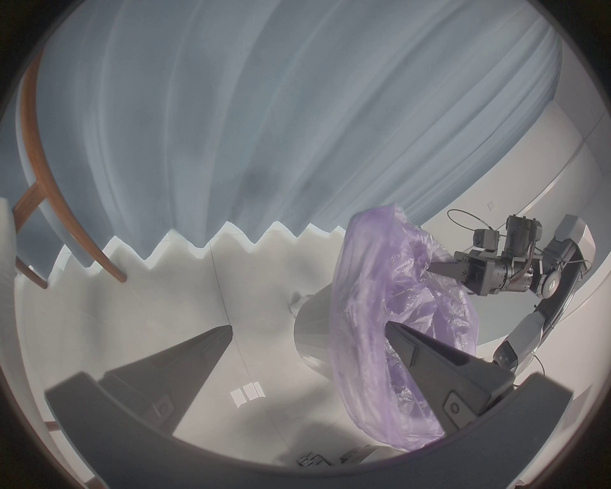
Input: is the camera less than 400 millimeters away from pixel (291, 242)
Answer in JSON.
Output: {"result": false}
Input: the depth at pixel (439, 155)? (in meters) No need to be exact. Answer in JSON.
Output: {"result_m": 0.61}
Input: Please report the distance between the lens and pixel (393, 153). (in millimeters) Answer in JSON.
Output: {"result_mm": 512}
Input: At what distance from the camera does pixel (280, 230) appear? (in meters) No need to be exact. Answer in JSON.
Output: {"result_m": 0.74}
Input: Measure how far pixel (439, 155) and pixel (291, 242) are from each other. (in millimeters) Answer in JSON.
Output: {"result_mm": 853}
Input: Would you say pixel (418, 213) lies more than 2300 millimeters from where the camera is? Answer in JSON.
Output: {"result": false}
